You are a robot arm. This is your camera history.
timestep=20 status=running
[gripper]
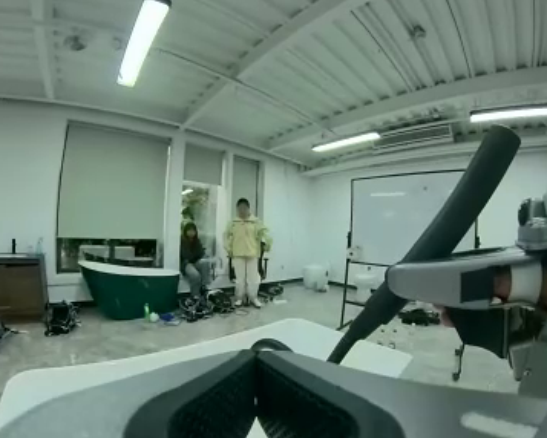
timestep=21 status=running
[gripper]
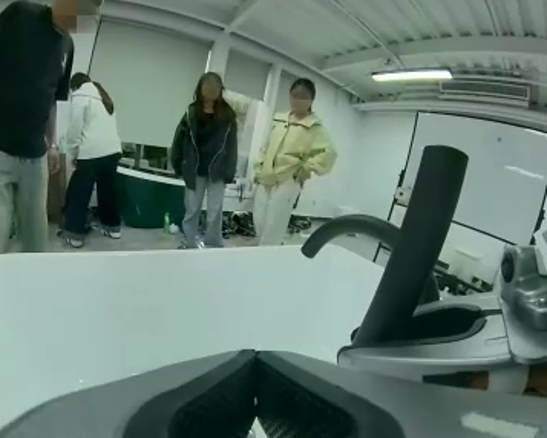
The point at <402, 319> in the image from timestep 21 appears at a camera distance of 0.13 m.
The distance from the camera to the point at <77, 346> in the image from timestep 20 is 1.38 m.
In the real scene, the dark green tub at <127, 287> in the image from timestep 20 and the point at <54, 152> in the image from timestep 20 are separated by 1.99 m, point to point.
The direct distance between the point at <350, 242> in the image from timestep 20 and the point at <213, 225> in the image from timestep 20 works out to 2.34 m.
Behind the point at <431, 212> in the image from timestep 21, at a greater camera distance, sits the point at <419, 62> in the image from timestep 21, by 2.47 m.
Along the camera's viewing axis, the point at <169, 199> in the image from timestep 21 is 2.29 m out.
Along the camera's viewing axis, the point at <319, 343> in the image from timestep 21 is 1.02 m out.
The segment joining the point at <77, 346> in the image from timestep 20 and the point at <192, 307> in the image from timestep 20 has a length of 1.33 m.
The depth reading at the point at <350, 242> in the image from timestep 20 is 2.33 m.
